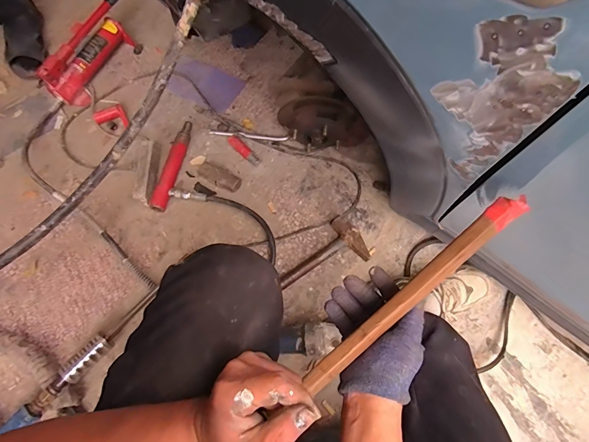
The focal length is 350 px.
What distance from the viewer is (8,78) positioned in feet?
3.481

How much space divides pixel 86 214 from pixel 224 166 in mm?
364

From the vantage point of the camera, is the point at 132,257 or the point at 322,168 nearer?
the point at 132,257

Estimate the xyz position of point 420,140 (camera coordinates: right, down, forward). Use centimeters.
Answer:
(18.3, -11.6, 51.0)

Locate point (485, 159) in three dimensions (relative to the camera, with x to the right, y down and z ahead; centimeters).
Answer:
(25.1, -8.1, 46.3)

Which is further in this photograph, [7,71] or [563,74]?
[7,71]

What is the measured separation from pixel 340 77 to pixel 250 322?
1.171ft

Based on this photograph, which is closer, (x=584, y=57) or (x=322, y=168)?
(x=584, y=57)

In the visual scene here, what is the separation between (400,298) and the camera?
39.9 centimetres

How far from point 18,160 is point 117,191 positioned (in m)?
0.351

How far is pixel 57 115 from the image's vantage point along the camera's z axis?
1.024 m

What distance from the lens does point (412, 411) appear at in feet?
1.710

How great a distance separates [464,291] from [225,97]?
32.03 inches

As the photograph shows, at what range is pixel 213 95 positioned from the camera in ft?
3.404

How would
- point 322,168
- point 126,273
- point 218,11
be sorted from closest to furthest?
point 218,11, point 126,273, point 322,168

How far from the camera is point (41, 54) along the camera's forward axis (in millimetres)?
1069

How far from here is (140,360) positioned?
16.20 inches

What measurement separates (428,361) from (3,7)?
1.500 meters

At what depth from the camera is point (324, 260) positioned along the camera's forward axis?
826 millimetres

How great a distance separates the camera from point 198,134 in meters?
0.987

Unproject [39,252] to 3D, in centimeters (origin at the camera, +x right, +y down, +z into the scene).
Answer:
(-63.2, 7.9, 87.4)

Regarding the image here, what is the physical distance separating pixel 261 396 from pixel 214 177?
0.670 metres

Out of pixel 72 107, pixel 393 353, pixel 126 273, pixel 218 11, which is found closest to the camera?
pixel 393 353
